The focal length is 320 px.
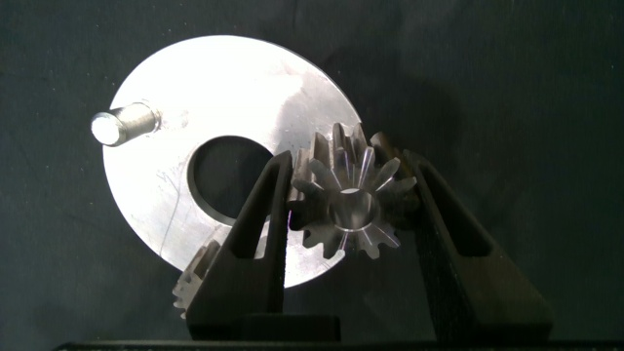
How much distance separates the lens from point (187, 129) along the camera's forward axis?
152 millimetres

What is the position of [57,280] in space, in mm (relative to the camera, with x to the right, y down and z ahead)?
(-168, 68, 203)

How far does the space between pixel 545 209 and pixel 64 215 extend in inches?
10.42

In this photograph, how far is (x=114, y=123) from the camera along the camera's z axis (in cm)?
12.3

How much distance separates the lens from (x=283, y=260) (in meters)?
0.089

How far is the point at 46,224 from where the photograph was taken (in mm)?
187

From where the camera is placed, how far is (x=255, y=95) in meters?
0.144

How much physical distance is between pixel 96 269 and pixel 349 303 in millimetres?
160

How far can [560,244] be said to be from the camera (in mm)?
167

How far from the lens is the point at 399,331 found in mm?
200

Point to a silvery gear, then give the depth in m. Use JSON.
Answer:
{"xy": [348, 211], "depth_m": 0.098}

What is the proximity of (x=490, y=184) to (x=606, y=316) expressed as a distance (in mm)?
116

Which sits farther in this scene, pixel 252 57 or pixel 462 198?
pixel 462 198

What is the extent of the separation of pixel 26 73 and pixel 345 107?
155 mm

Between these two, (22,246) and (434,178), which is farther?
(22,246)

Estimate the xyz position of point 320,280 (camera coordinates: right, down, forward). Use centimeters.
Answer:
(0.2, 6.2, 18.9)

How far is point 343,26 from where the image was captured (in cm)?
13.5

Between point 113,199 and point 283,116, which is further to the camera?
point 113,199
